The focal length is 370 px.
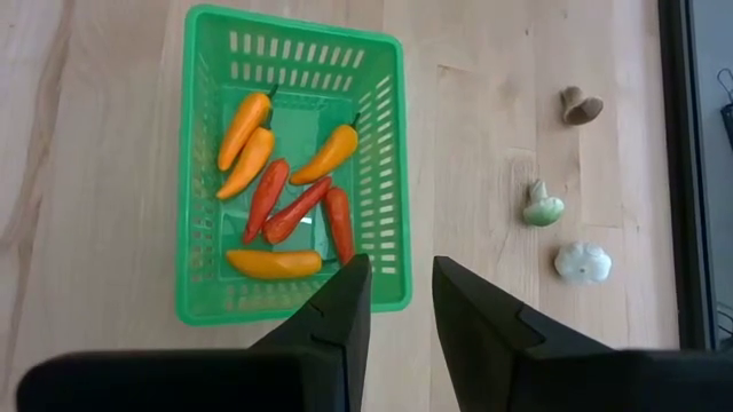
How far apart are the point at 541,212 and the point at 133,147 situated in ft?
0.90

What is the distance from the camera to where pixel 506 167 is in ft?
0.97

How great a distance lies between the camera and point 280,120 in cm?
23.9

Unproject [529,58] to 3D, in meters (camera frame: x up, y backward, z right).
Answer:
(0.128, -0.317, 0.137)

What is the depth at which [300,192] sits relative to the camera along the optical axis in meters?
0.24

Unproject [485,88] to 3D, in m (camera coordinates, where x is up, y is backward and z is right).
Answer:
(0.096, -0.298, 0.093)

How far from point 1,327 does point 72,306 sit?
2.9 centimetres

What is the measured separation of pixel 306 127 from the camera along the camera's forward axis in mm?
244

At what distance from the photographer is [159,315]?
20.6 centimetres

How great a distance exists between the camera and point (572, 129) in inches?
12.72

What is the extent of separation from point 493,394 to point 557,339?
16mm

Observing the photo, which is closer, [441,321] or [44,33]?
[441,321]

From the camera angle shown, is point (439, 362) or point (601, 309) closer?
point (439, 362)

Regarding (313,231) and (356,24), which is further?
(356,24)

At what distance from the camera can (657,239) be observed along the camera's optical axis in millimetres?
341

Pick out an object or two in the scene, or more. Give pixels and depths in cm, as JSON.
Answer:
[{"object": "green basket", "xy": [291, 172], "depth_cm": 23.6}]

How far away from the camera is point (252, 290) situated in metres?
0.21

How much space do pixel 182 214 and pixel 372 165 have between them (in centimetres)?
11.2
